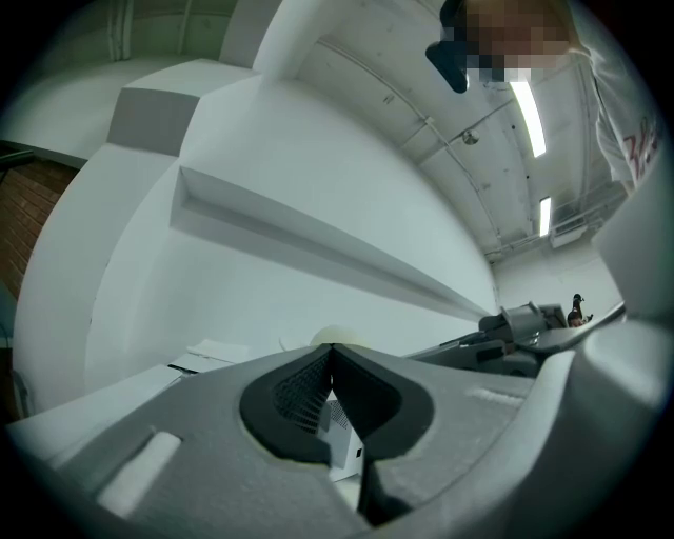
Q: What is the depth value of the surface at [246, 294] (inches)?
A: roughly 20.2 inches
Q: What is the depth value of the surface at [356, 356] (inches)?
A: roughly 3.5 inches
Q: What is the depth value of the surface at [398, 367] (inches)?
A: roughly 2.8 inches
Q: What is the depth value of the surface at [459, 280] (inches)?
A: roughly 49.9 inches
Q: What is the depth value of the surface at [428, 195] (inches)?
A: roughly 59.6 inches
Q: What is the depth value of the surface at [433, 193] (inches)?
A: roughly 66.5 inches
